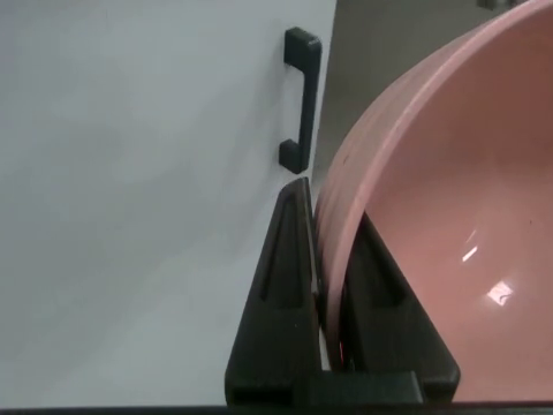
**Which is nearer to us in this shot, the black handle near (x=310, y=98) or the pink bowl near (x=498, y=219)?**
pink bowl

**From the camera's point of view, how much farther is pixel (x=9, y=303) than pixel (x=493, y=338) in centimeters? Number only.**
7

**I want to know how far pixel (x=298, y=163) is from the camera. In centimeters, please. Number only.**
30

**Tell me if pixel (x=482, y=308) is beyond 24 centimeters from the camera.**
no

